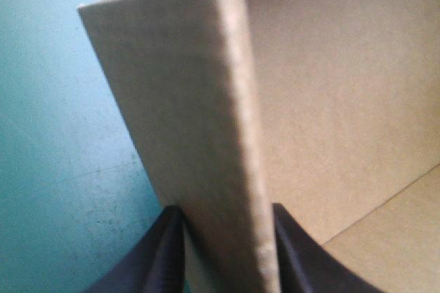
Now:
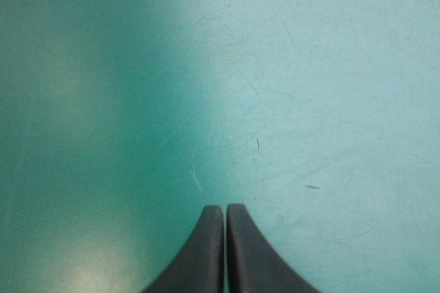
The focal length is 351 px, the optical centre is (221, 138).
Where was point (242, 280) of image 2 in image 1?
on the gripper
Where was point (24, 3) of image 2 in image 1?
out of view
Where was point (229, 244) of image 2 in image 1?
on the gripper
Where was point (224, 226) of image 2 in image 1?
on the gripper
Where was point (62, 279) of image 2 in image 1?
out of view
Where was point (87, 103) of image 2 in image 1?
out of view
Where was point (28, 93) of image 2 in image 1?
out of view
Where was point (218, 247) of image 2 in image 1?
on the gripper
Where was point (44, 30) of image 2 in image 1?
out of view
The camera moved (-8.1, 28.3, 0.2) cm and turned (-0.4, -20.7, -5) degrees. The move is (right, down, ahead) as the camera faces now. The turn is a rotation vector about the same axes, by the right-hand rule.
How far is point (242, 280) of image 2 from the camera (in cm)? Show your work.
In image 1: it moves with the camera, so can't triangulate
Estimated depth ≈ 7.4 cm
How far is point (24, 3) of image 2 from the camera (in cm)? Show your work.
In image 1: out of view, so can't triangulate
Estimated depth ≈ 30.9 cm
